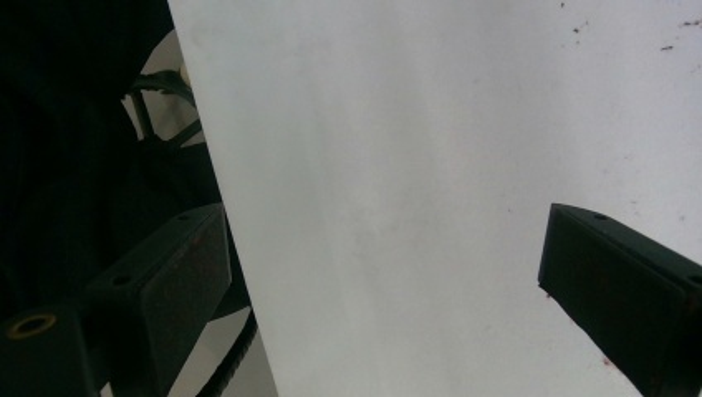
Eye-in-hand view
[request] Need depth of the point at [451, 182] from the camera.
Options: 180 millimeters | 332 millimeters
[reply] 180 millimeters
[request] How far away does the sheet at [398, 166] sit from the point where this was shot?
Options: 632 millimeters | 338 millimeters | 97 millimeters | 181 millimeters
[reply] 181 millimeters
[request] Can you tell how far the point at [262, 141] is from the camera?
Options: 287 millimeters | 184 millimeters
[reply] 184 millimeters
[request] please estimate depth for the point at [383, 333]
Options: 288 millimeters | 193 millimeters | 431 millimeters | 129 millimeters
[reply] 193 millimeters
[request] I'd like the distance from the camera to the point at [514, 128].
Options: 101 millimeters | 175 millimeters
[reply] 175 millimeters
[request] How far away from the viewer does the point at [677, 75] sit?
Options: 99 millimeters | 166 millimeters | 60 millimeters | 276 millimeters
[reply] 166 millimeters
